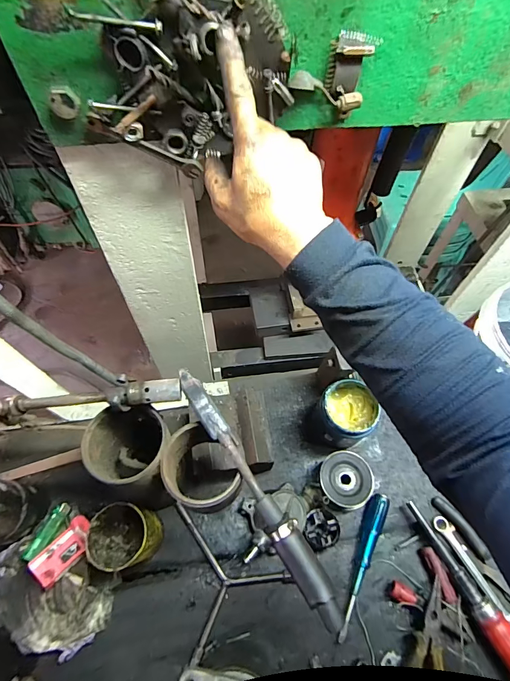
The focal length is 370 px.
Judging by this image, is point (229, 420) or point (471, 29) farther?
point (229, 420)

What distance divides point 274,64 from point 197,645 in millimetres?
684

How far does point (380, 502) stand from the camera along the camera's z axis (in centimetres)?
56.1

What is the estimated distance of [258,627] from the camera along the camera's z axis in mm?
508

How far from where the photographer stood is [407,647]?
19.60 inches

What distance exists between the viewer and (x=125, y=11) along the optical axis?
294mm

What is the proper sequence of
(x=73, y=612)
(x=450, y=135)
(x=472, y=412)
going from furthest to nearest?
(x=450, y=135), (x=73, y=612), (x=472, y=412)

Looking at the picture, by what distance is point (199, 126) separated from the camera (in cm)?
36.5

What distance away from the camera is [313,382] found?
672 mm

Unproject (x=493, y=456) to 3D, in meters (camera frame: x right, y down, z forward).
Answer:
(0.173, 0.084, 0.266)

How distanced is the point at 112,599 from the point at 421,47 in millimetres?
757

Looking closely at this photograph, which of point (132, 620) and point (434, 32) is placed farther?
point (132, 620)

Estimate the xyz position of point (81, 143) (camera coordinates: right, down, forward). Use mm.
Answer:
(-181, -206, 381)

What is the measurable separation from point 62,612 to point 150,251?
51.8 cm

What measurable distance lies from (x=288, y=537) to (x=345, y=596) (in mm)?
267

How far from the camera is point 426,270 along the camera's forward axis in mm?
1326

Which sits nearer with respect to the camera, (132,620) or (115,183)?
(115,183)

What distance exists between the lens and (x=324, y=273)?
0.992 ft

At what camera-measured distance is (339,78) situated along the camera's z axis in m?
0.353

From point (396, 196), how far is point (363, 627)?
1.349 meters

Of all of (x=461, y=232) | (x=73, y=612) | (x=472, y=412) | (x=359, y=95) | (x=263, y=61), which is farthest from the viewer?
(x=461, y=232)

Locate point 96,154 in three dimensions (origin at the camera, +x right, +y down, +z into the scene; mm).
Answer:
(-175, -205, 403)

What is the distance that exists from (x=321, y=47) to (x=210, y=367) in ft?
2.263
